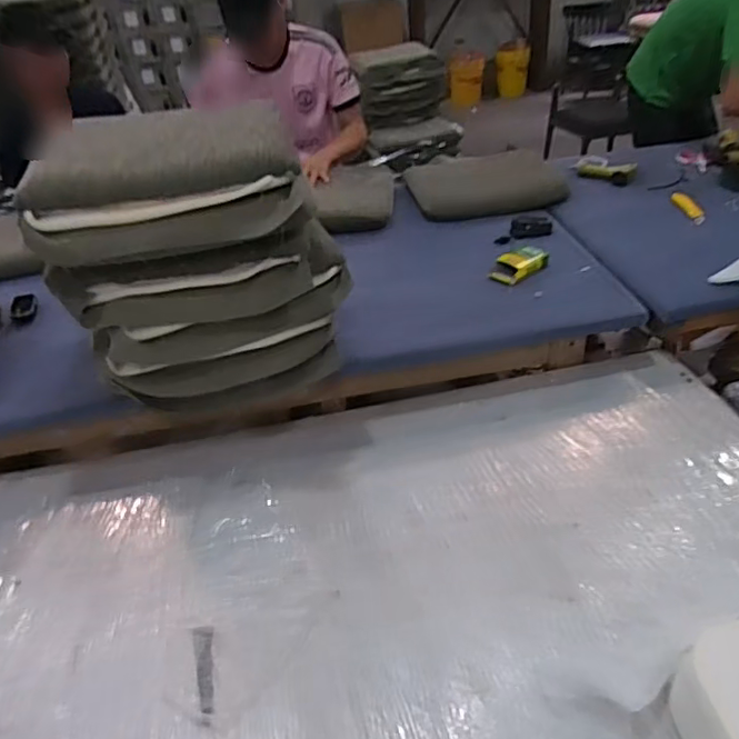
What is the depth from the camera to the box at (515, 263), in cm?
152.4
